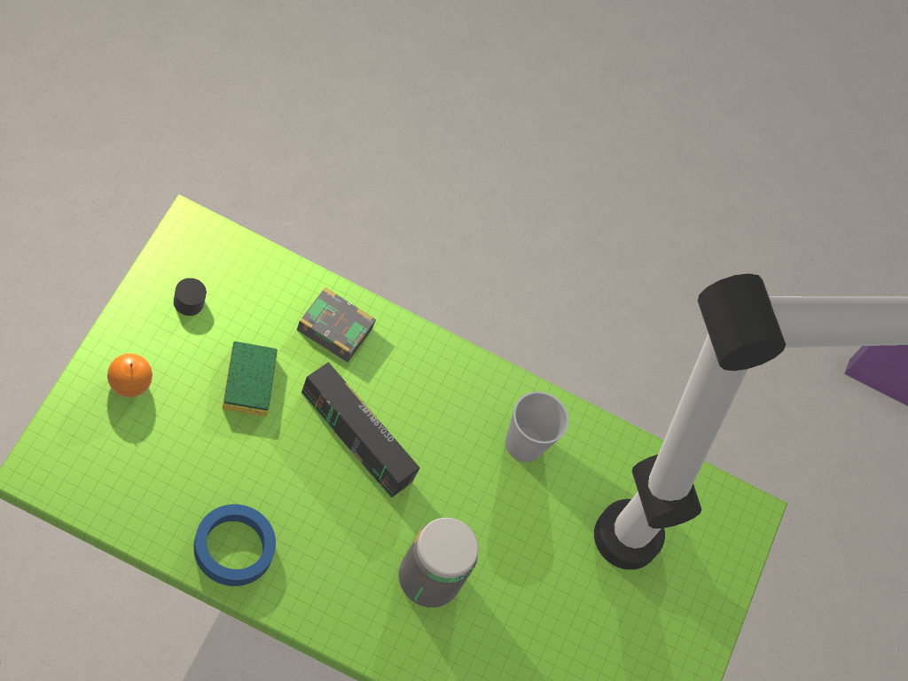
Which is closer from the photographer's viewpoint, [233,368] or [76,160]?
[233,368]

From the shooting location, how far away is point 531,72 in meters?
3.764

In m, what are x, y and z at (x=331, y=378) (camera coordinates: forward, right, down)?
(2.429, -0.168, 0.051)

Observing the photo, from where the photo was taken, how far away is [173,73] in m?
3.561

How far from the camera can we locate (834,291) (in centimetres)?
367.8

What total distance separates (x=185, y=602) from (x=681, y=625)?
1.000 m

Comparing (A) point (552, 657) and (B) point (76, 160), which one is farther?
(B) point (76, 160)

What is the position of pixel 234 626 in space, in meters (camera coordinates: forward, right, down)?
(3.065, -0.378, 0.492)

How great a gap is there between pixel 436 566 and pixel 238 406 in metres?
0.370

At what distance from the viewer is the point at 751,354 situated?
1.852 meters

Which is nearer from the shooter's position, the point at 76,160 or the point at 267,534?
the point at 267,534

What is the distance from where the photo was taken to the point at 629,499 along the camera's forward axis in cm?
246.7

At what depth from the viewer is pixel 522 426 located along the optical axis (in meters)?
2.514

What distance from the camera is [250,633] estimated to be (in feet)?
10.058

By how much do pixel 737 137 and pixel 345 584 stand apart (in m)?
1.802

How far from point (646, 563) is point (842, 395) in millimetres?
1246

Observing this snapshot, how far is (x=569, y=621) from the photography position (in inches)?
94.49

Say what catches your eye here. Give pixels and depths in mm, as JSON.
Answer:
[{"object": "box", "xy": [360, 429], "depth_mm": 2403}, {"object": "cup", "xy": [536, 426], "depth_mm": 2507}]
